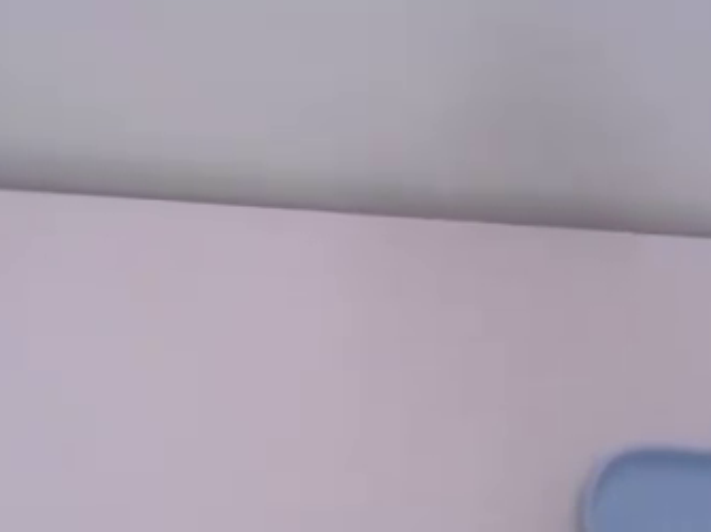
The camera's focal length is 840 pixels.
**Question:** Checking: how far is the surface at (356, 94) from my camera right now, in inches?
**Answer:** 16.9 in

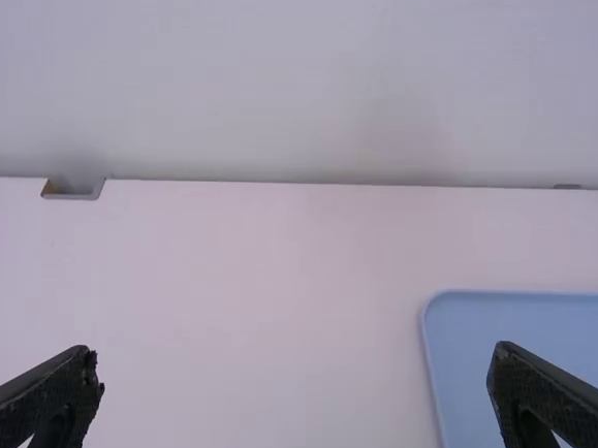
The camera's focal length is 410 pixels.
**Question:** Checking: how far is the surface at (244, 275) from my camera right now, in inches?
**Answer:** 15.1 in

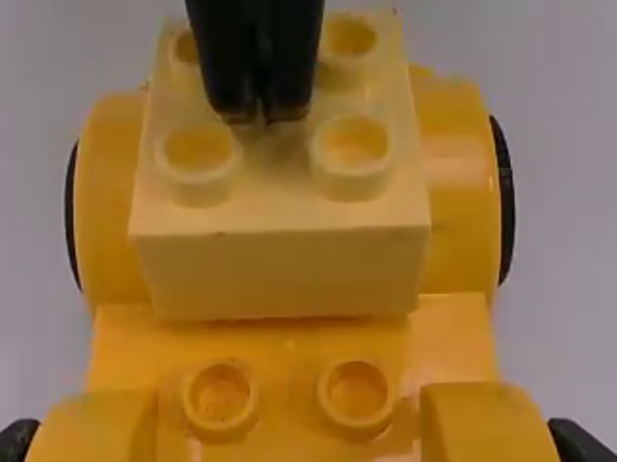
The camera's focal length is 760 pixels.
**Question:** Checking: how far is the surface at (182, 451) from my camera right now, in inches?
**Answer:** 3.6 in

